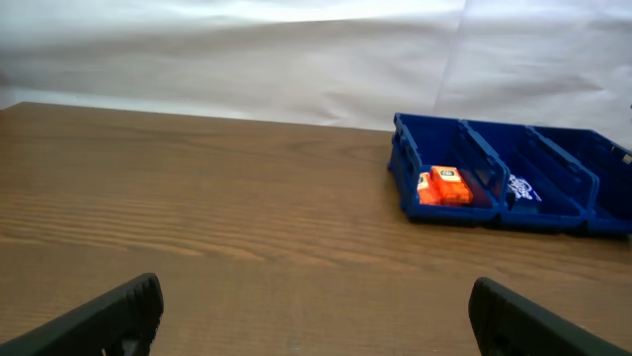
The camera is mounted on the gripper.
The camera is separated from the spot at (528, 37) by 52.0 centimeters.
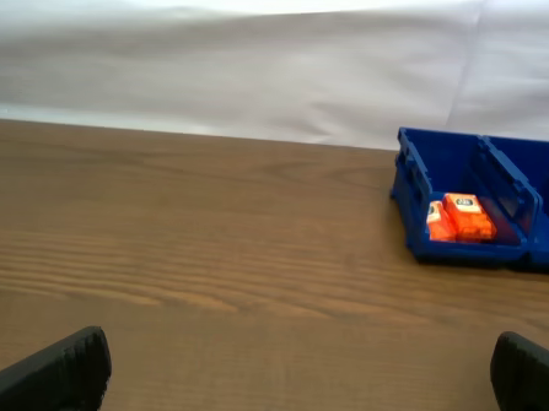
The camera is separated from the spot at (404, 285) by 35.9 centimeters.
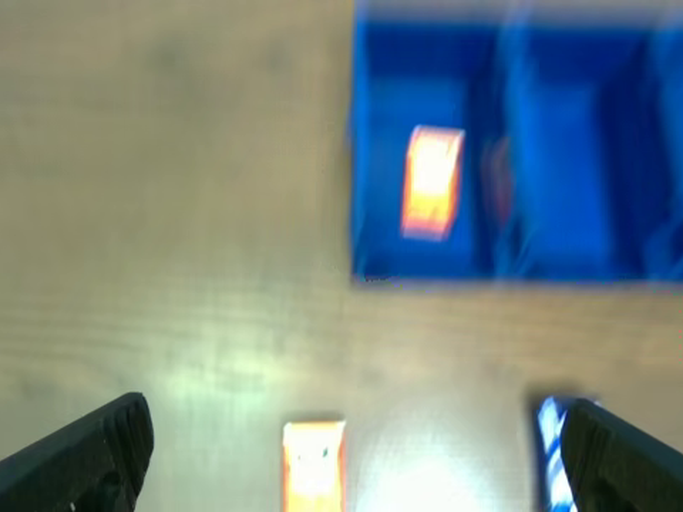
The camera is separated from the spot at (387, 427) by 30.6 centimeters.
